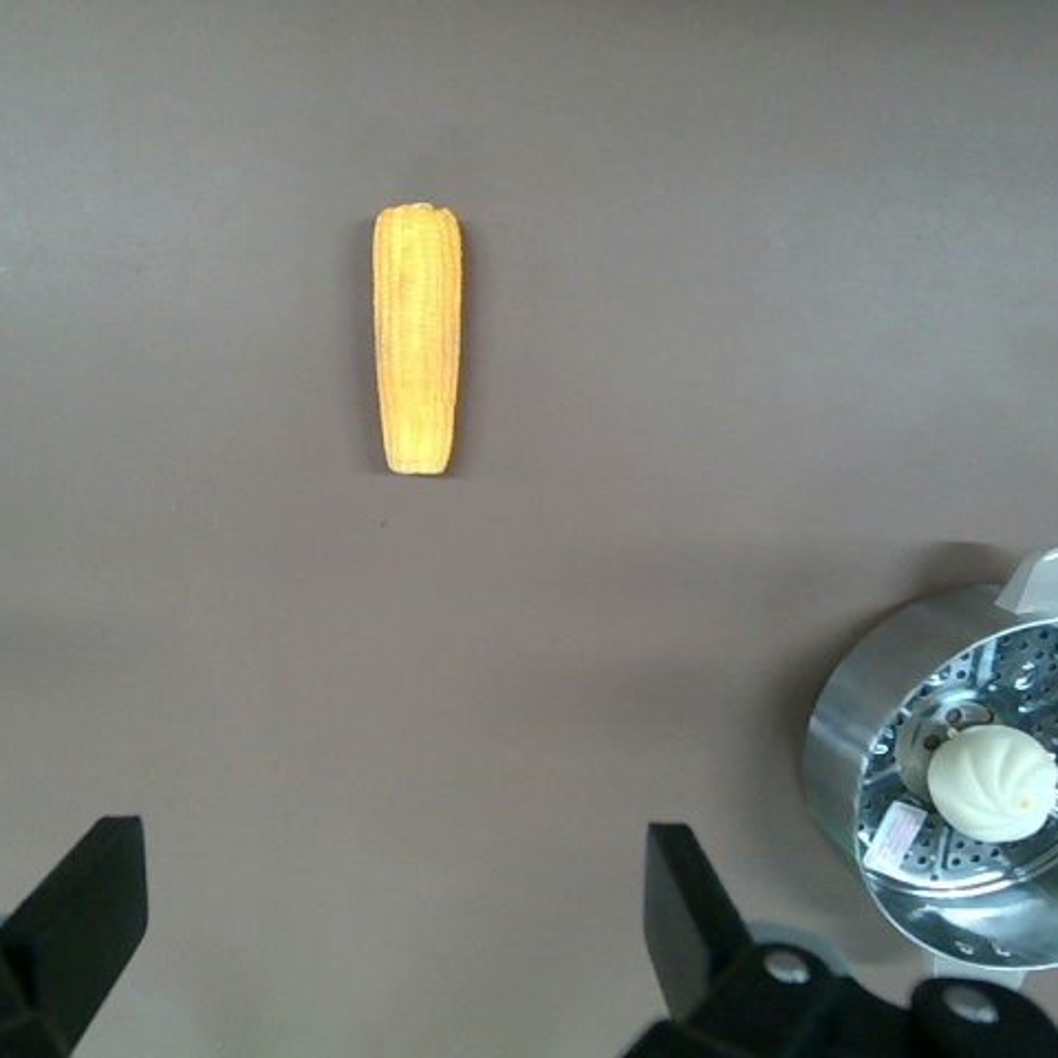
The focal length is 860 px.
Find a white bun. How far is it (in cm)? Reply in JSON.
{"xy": [992, 783], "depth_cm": 55.2}
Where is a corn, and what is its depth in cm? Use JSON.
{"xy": [415, 338], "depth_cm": 48.3}
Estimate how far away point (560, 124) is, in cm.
50.5
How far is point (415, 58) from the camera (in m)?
0.49
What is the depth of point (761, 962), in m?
0.10
